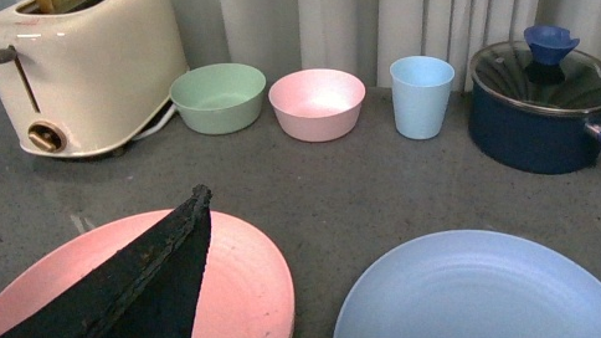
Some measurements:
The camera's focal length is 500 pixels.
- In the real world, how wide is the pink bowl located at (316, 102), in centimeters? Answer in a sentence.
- In reality, the pink bowl located at (316, 102) is 11.1 cm wide.
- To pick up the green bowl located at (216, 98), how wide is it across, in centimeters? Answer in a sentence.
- The green bowl located at (216, 98) is approximately 10.9 cm in width.
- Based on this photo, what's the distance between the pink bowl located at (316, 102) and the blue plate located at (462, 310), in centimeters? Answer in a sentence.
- The pink bowl located at (316, 102) and the blue plate located at (462, 310) are 33.6 cm apart.
